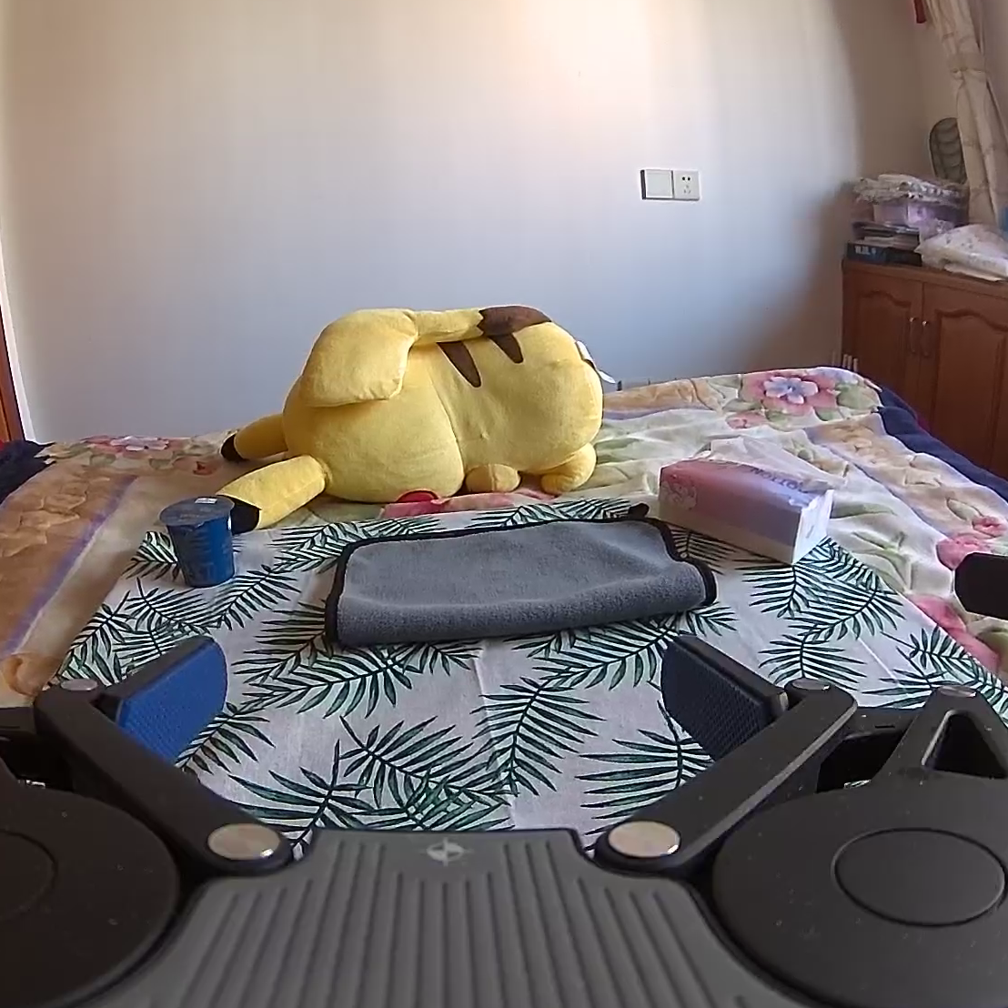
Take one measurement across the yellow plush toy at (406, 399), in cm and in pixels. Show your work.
Actual size ≈ 21.6 cm
Opposite edges: (396, 309), (417, 490)
Apparent size = √((417 − 396)² + (490 − 309)²) = 182 px
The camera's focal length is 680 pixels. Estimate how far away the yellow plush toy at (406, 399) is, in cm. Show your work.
Distance from the camera = focal length × actual size ÷ apparent size = 680 × 21.6 ÷ 182 = 80.7 cm
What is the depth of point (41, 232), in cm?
158.6
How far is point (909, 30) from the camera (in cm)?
144.6
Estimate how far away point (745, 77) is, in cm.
154.5
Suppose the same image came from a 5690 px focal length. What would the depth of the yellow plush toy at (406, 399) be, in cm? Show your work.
Distance from the camera = focal length × actual size ÷ apparent size = 5690 × 21.6 ÷ 182 = 675.3 cm
